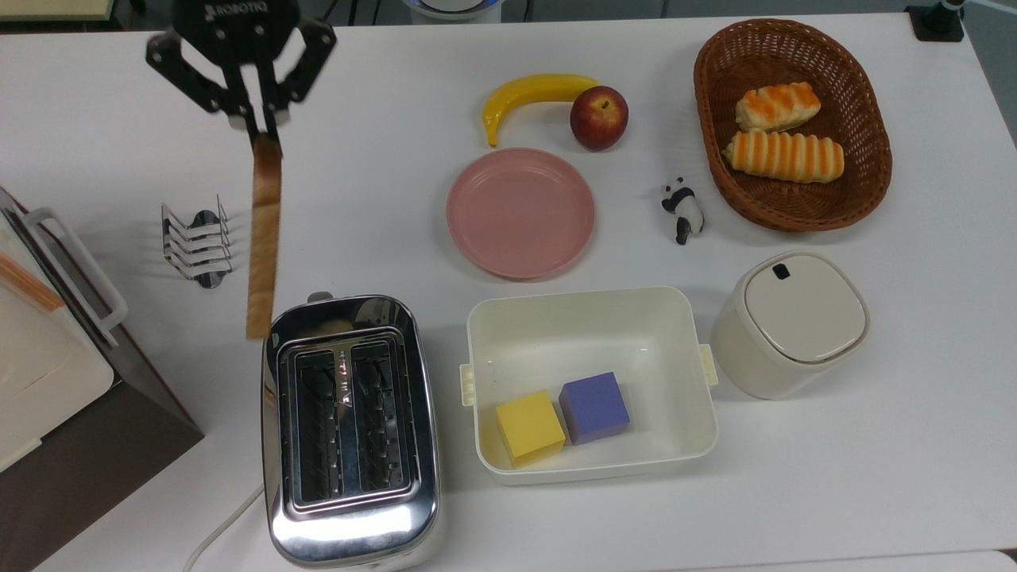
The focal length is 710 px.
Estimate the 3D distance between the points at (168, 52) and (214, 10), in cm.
4.5
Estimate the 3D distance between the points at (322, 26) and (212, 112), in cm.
10.1
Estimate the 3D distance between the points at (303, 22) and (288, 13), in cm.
1.5
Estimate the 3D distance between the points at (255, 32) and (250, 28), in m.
0.005
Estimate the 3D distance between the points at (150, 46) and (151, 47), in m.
0.001
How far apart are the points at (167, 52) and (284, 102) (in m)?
0.082
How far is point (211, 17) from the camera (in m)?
0.472
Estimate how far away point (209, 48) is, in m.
0.483
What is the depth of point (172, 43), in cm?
48.0
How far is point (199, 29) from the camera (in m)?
0.474
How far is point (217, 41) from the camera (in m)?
0.474
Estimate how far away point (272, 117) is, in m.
0.530
